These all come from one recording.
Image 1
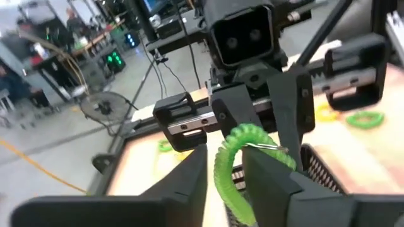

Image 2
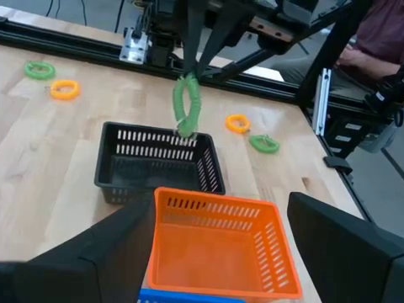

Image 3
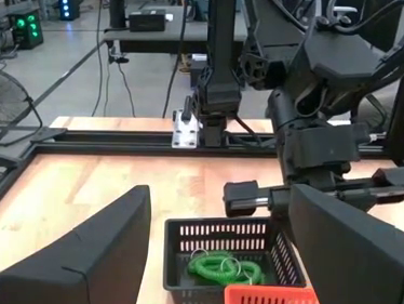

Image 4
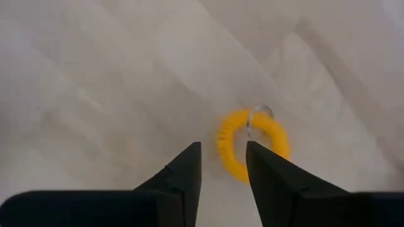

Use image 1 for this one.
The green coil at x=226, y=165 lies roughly 0.010 m from the fingertips.
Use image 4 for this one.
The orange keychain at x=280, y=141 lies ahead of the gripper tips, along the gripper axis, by 0.027 m.
